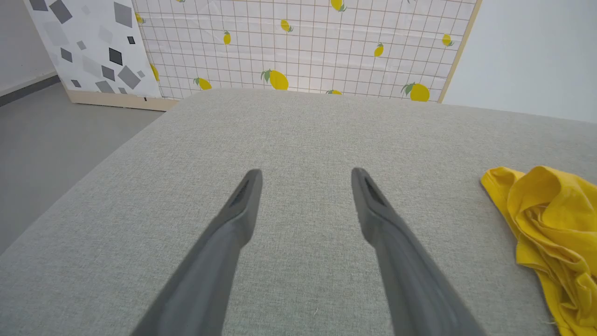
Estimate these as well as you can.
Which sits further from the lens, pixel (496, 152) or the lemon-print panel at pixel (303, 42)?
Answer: The lemon-print panel at pixel (303, 42).
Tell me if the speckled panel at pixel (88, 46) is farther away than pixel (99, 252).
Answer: Yep.
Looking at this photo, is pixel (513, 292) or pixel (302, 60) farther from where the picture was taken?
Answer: Pixel (302, 60).
